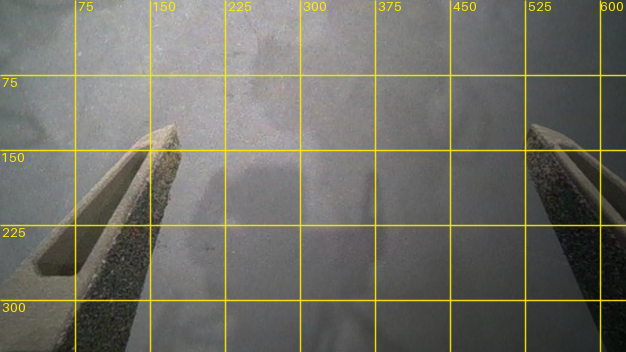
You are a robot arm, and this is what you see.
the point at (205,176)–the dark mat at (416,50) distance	16.8 cm.
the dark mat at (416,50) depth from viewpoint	30.9 cm.
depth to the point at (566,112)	32.1 cm.
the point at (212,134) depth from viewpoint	29.5 cm.
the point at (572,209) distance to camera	10.1 cm.
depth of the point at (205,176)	29.5 cm.
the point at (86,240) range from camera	8.7 cm.
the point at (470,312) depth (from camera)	31.5 cm.
